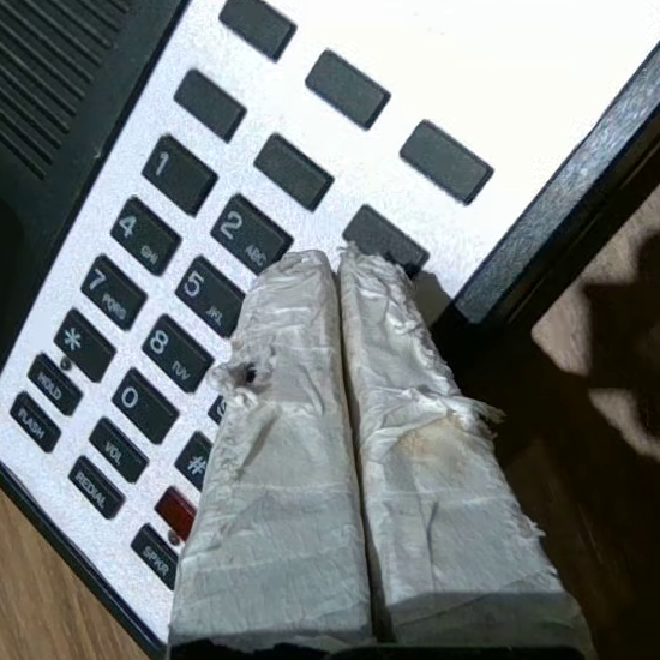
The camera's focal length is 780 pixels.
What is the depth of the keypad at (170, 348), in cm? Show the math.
Physical span: about 1.5 cm
Endpoints: (151, 330), (202, 378)
Apparent span = sqrt((202 - 151)^2 + (378 - 330)^2) = 70 px
Depth = focal length * physical span / apparent span = 780 * 1.5 / 70 = 16.7 cm
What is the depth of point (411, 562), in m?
0.075
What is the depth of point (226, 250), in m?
0.151
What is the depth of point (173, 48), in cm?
15.1
